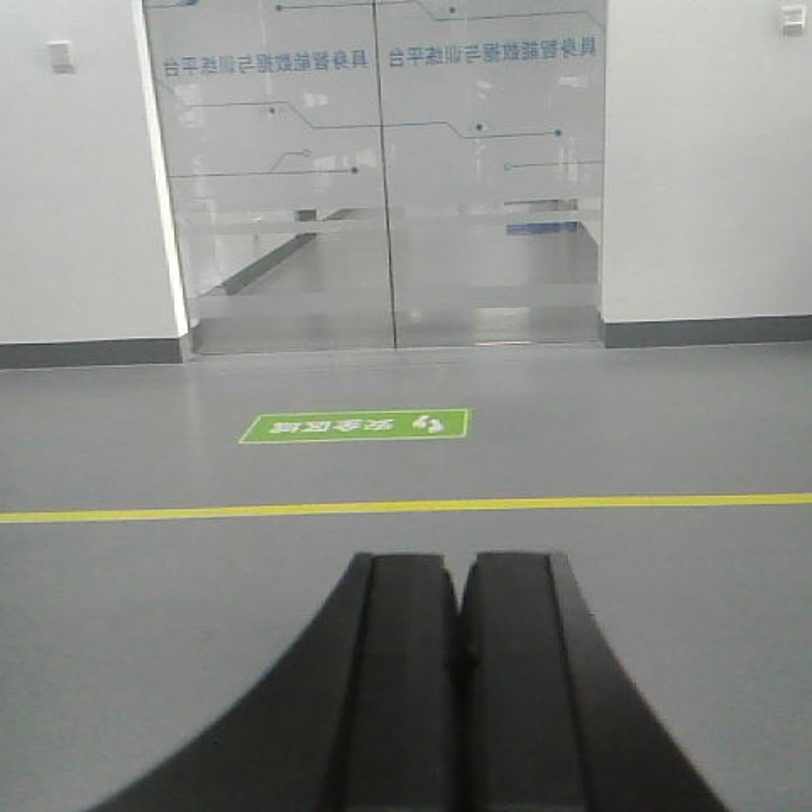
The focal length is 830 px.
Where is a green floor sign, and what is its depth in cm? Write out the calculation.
Position in the image: (405, 423)
Opposite edges: (249, 429), (468, 422)
Size in the image = sqrt((468 - 249)^2 + (429 - 422)^2) = 219 px
Actual size: about 73.0 cm
Depth = focal length * actual size / size in the image = 830 * 73.0 / 219 = 276.7 cm
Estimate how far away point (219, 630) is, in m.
1.702
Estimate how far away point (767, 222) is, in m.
3.289
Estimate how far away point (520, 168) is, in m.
3.286
